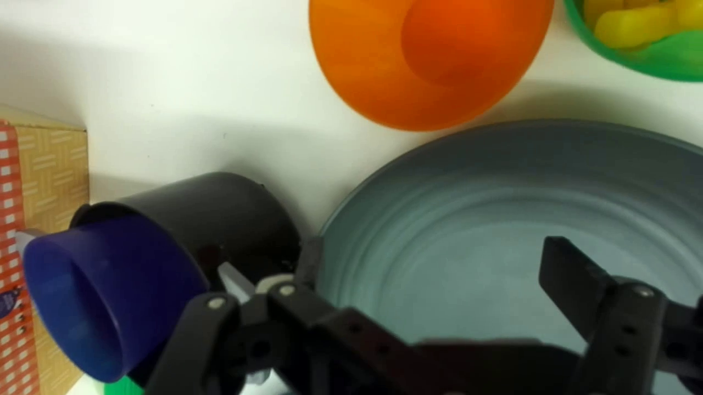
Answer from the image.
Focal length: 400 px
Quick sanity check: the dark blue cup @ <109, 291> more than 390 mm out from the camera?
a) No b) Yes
a
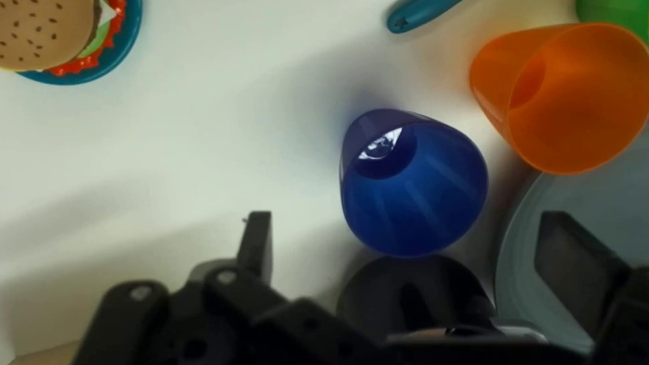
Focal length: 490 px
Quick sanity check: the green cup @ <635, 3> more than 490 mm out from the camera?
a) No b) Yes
a
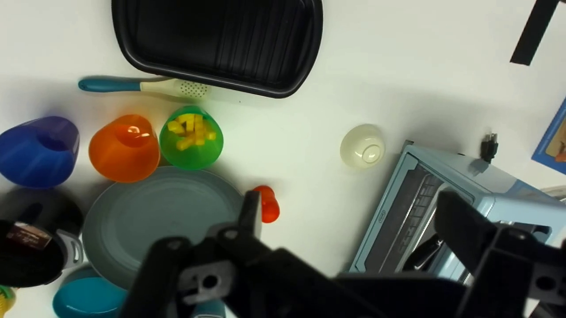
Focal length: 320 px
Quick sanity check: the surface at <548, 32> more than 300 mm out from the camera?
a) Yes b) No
a
